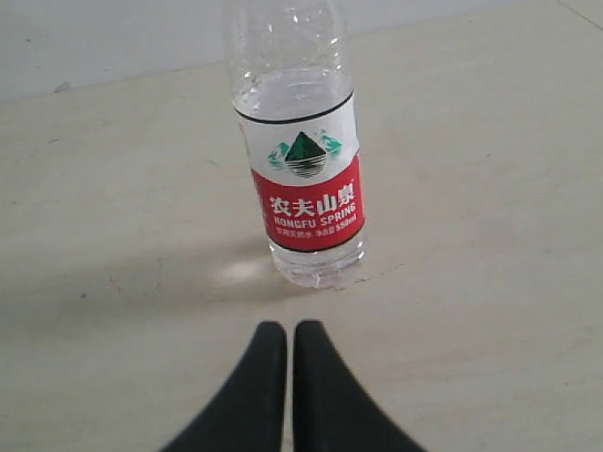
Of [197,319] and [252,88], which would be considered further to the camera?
[197,319]

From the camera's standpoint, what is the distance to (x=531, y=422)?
0.26 m

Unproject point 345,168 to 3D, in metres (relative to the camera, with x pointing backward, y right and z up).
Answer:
(-0.285, 0.023, 0.030)

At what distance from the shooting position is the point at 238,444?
7.4 centimetres

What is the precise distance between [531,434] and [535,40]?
453 mm

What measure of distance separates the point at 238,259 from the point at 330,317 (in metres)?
0.09

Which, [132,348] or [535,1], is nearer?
[132,348]

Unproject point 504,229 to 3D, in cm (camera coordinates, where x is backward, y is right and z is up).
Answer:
(-36.5, 13.5, -0.2)

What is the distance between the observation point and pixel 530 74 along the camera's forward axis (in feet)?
1.71

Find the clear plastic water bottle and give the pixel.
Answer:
(302, 182)

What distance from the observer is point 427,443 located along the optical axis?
0.26m

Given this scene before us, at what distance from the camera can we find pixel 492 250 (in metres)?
0.35

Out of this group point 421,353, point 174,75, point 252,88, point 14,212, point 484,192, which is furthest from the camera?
point 174,75

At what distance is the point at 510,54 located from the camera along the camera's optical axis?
0.56 m

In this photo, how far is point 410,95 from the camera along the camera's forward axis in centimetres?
52.5

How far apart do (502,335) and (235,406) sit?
0.25 meters

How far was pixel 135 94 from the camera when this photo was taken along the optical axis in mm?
618

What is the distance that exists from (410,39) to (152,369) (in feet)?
1.57
